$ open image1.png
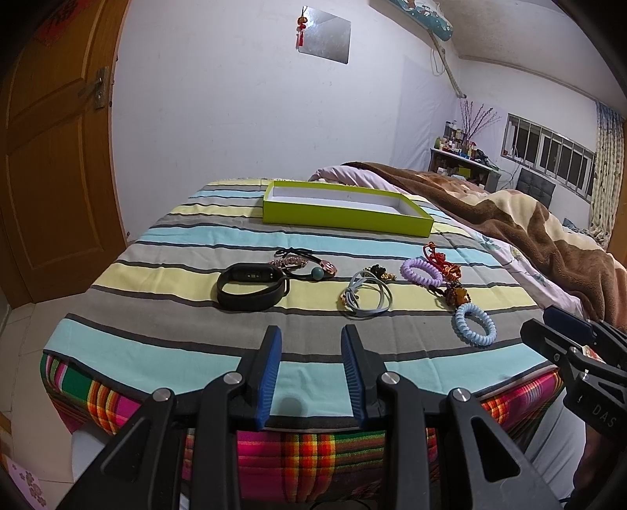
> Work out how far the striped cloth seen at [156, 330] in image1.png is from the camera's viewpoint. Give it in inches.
approx. 6.3 inches
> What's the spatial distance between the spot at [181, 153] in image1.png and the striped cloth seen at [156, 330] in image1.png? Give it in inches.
approx. 49.9 inches
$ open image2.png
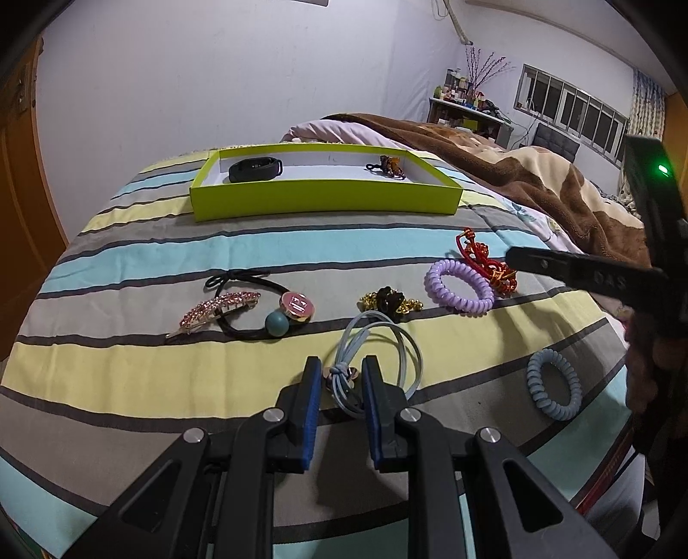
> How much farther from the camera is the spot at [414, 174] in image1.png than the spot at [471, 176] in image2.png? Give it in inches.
11.5 inches
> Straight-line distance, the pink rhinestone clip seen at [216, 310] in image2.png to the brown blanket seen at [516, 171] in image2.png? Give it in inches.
approx. 32.5 inches
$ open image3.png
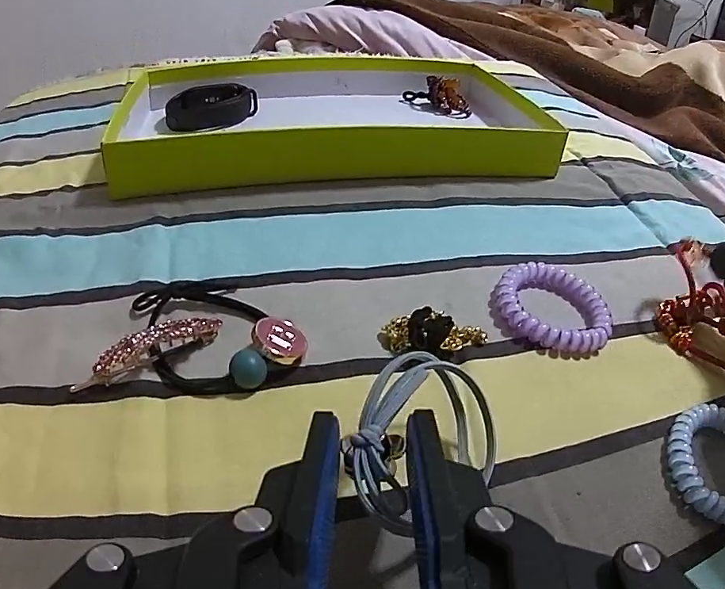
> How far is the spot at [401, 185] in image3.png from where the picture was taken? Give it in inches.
approx. 10.6 inches
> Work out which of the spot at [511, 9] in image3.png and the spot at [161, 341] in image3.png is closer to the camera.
the spot at [161, 341] in image3.png
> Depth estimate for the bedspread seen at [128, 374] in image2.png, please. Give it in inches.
approx. 4.1 inches
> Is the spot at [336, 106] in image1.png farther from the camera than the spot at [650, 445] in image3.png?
yes
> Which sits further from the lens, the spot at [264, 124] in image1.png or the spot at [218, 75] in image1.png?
the spot at [264, 124] in image1.png
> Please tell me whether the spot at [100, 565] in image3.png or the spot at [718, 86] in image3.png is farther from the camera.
the spot at [718, 86] in image3.png
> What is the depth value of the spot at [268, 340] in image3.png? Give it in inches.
approx. 6.5 inches
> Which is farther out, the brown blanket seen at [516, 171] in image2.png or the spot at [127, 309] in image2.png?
the brown blanket seen at [516, 171] in image2.png
